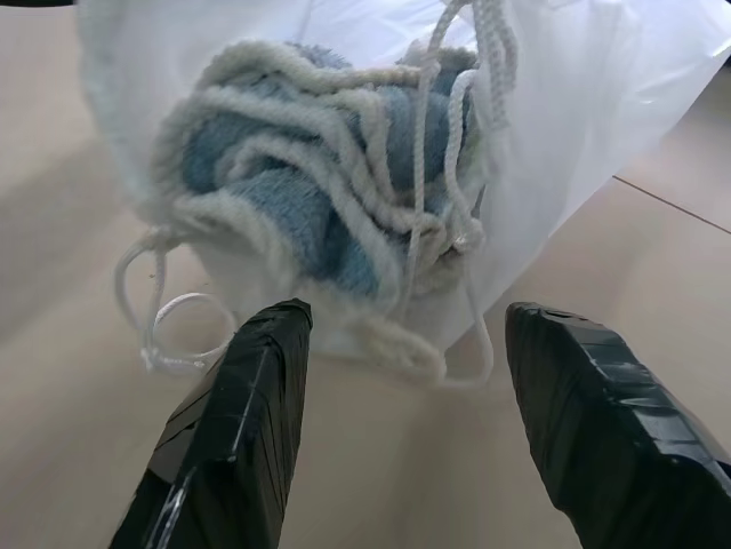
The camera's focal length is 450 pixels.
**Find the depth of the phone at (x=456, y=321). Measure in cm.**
I can't see the phone here.

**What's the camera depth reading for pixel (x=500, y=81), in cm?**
10.4 cm

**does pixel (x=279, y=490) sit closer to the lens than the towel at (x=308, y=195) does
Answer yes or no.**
yes

